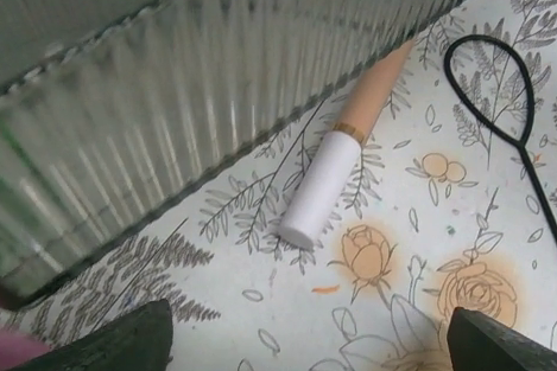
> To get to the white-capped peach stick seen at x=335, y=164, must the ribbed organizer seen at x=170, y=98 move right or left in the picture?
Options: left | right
right
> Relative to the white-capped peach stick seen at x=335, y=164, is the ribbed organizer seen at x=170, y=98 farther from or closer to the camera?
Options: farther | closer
closer
